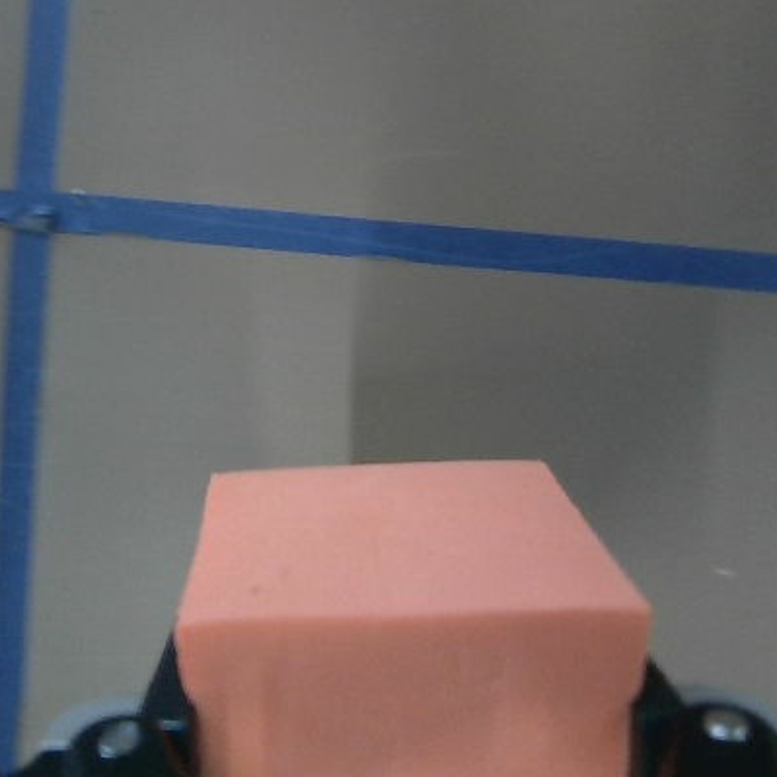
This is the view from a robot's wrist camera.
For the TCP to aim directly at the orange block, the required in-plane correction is zero inches to the right and one inch up.
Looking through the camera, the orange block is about five inches away.
